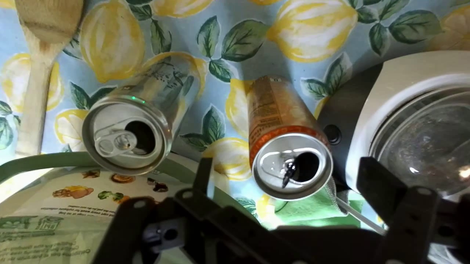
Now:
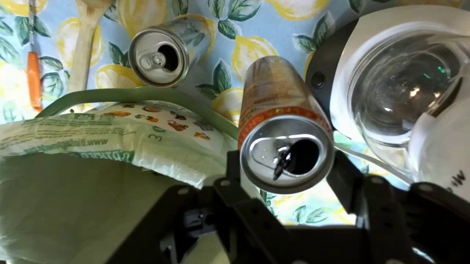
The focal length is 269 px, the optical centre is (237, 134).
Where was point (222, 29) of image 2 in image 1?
[214, 70]
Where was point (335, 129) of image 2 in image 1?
[350, 189]
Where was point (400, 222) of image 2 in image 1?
on the gripper
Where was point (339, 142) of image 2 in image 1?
[351, 199]
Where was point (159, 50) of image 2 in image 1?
[127, 128]
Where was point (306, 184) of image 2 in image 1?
moved
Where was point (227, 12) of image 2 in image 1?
[221, 50]
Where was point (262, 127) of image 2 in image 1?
moved
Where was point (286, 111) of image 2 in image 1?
moved
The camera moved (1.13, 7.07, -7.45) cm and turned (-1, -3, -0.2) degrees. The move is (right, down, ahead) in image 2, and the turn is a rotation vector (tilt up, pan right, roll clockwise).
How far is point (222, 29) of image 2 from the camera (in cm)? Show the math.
Same point in image 1: (214, 70)
Lens distortion: small
Without the rotation = (214, 70) rotated by (1, 3, 0.2) degrees = (228, 65)
Shift in y = 65 - 29 = 36 px
Pixels from centre = 65 - 134 = -69 px
Depth = (focal length · move down - pixels from centre · move ahead) / shift = (269 · 7.07 - (-69) · (-7.45)) / 36 = (1901.83 - 514.05) / 36 = 1387.78 / 36 = 38.5 cm
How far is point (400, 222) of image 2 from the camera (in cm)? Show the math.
Same point in image 1: it moves with the camera, so can't triangulate
Estimated depth ≈ 8.9 cm
